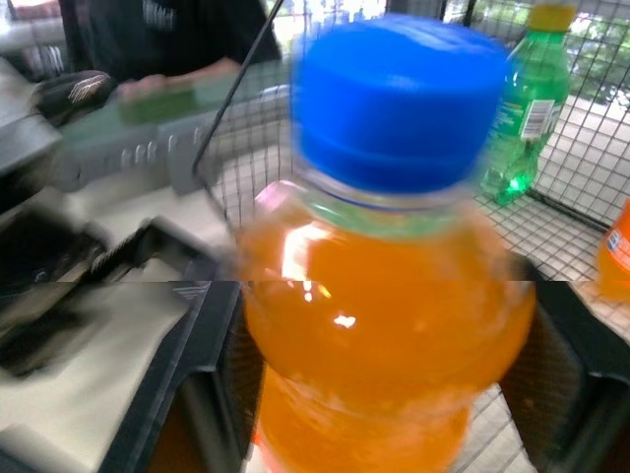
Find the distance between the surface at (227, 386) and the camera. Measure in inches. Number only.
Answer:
2.5
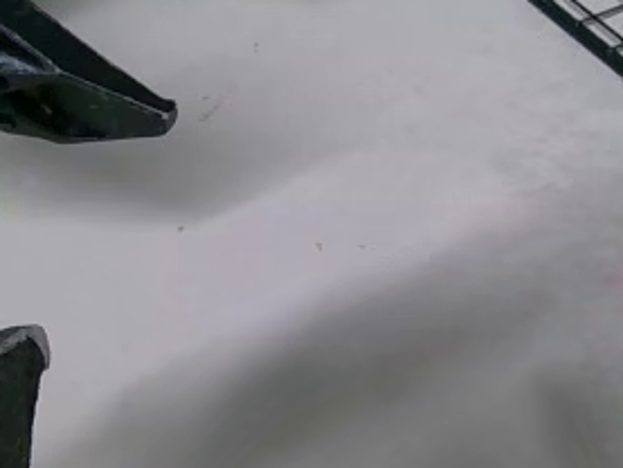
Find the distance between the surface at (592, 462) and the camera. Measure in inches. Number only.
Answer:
6.0
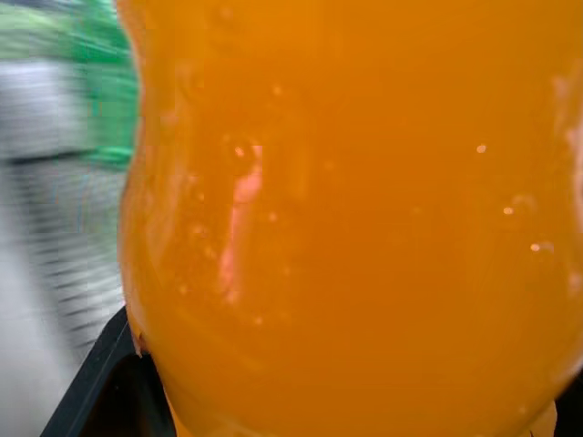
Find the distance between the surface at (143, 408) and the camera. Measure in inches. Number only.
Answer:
2.6
